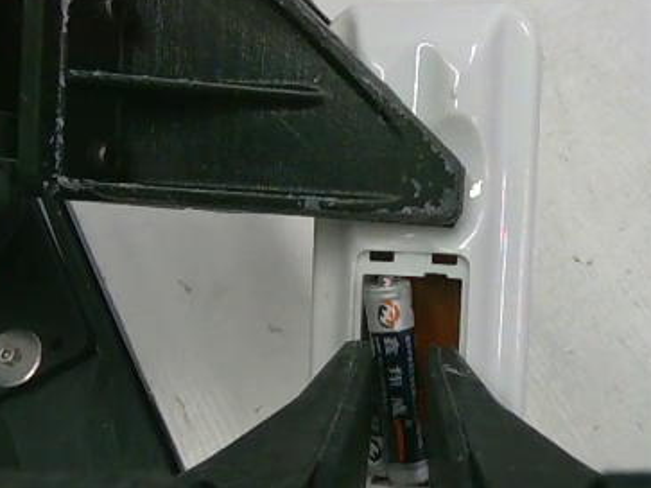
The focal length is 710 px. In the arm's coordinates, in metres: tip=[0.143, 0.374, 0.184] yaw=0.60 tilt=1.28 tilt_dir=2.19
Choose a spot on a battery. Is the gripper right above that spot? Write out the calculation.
Battery: at (388, 295)
Spot straight below the gripper: (396, 362)
Offset right in the image ≈ -0.002 m
Offset up in the image ≈ 0.012 m
Image right, in the arm's axes = (cos(yaw), sin(yaw)) = (cos(0.60), sin(0.60)) = (0.825, 0.565)
Image up, in the arm's axes = (-sin(yaw), cos(yaw)) = (-0.565, 0.825)
Move = offset right * image right + offset up * image up = -0.002 * (0.825, 0.565) + 0.012 * (-0.565, 0.825) = (-0.008, 0.009) m
Goal = tip + move = (0.143, 0.374) + (-0.008, 0.009) = (0.135, 0.383) m
Length of the move = sqrt((-0.008)^2 + 0.009^2) = 0.012 m
Lined up (within 0.02 m)? 0.012 < 0.02, so yes
